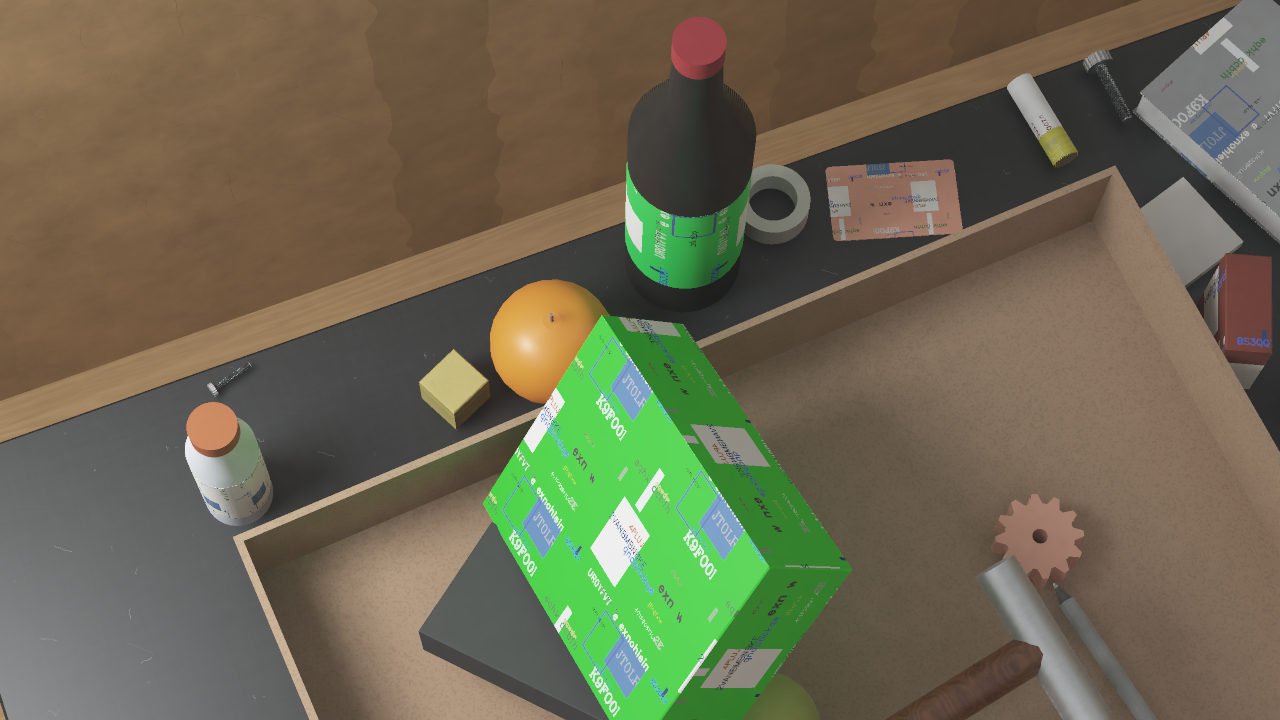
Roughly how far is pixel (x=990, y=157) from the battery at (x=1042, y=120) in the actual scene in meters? Approximately 0.04 meters
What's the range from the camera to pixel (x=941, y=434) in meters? Approximately 1.68 meters
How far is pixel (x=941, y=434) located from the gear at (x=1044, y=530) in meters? Approximately 0.09 meters
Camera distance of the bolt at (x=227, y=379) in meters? Approximately 1.68 meters
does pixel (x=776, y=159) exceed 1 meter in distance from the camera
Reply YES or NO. YES
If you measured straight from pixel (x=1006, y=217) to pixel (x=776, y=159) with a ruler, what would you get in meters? Approximately 0.78 meters
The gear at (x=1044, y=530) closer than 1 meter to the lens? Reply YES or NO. NO
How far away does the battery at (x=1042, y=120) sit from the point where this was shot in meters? Approximately 1.74 meters
